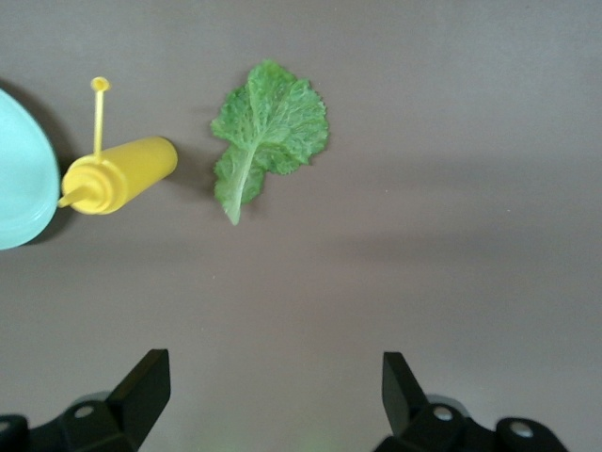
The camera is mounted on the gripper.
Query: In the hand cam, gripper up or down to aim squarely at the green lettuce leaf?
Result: Move the hand up.
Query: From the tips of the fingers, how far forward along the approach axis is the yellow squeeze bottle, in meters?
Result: 0.124 meters or so.
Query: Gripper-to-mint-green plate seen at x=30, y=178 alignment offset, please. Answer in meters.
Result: Translate 0.303 meters to the left and 0.087 meters up.
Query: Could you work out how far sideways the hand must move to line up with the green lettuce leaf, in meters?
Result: 0.019 meters to the left, roughly.
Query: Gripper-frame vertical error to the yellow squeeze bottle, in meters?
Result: Moving 0.082 meters up aligns it.
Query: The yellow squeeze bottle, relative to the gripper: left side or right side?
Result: Left!
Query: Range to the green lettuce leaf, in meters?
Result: Depth: 0.389 meters.
